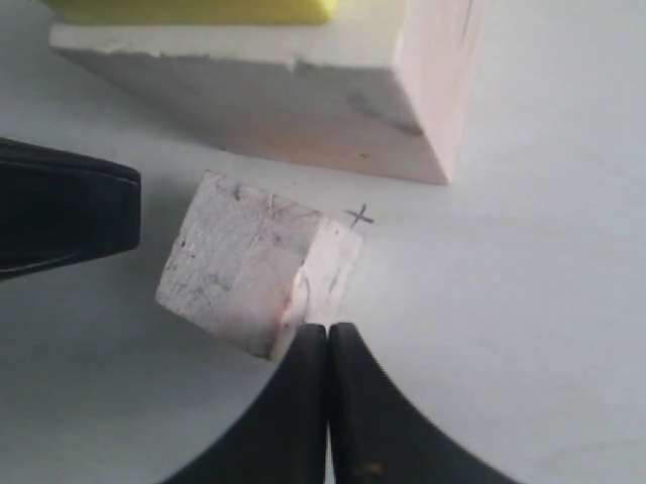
Operator: Which object, the spot at (x=573, y=99) or the spot at (x=75, y=21), has more distance to the camera?
Robot: Probably the spot at (x=573, y=99).
Operator: Checking: how far is the spot at (x=611, y=19) from my camera right now in centimeters?
Robot: Roughly 14.3 centimeters.
Operator: need distance the spot at (x=75, y=21) to the spot at (x=639, y=407)
(in centimeters)
Robot: I get 16.0 centimeters.
Operator: How much distance separates the camera from the spot at (x=411, y=178) in centimeters?
Robot: The depth is 15.3 centimeters.
Operator: Estimate depth: the spot at (x=639, y=407). (in centimeters)
Robot: The camera is 12.7 centimeters from the spot at (x=639, y=407).
